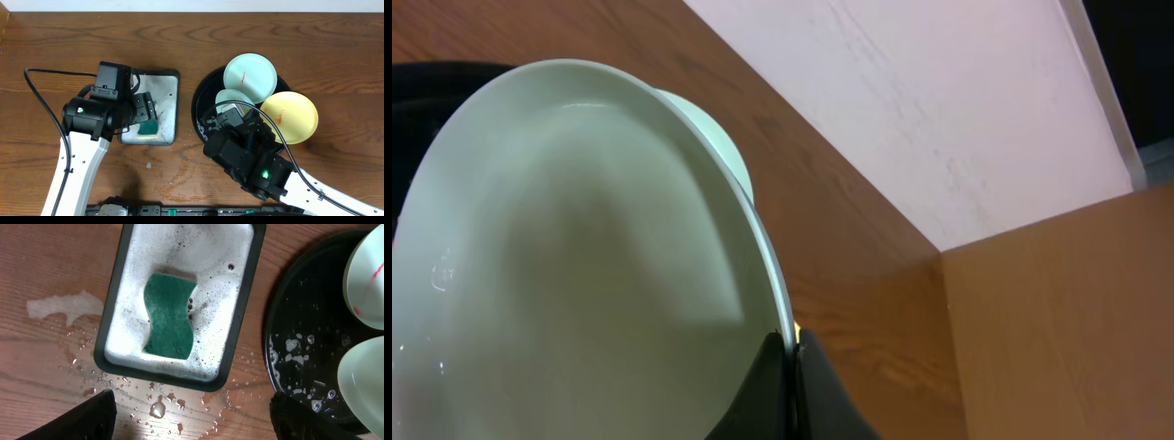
Straight-line distance, the spot at pixel (93, 391) to the green sponge located at (169, 314): 16.6 cm.
Of the green sponge located at (169, 314) and the spot at pixel (352, 420), the lower depth value goes to the green sponge located at (169, 314).
The estimated distance from the spot at pixel (48, 345) to the spot at pixel (54, 261) is 12.0 cm.
Depth comparison of the rectangular silver tray located at (114, 314) and the black tray located at (300, 362): the farther is the black tray.
